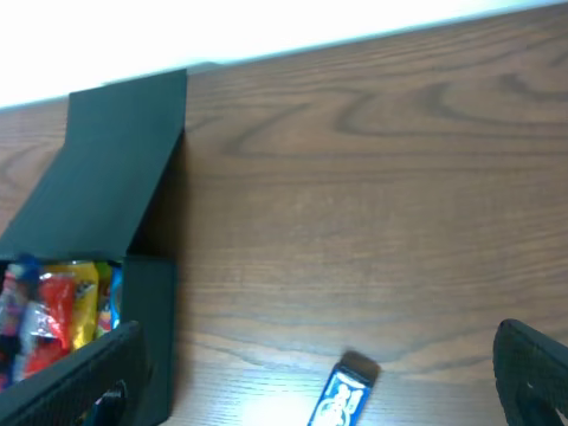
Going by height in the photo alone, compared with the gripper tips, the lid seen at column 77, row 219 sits higher.
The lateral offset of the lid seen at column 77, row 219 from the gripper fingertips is 272 mm left.
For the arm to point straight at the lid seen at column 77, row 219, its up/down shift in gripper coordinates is 117 mm down.
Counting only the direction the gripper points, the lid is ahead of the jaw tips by 316 mm.
